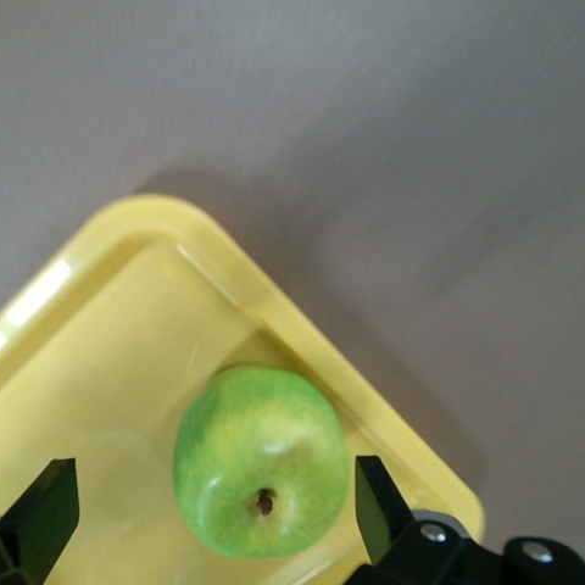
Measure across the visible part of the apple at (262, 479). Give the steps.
True span ≈ 7.4 cm
Opposite edges: (262, 367), (262, 557)
Apparent span = 557 - 367 = 190 px
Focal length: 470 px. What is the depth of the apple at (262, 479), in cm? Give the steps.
Distance = focal length · true span / apparent span = 470 · 7.4 / 190 = 18.3 cm
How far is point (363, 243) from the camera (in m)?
0.23
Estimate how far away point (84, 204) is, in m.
0.22
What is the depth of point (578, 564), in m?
0.09
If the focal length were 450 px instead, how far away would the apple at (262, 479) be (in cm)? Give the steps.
Distance = focal length · true span / apparent span = 450 · 7.4 / 190 = 17.5 cm
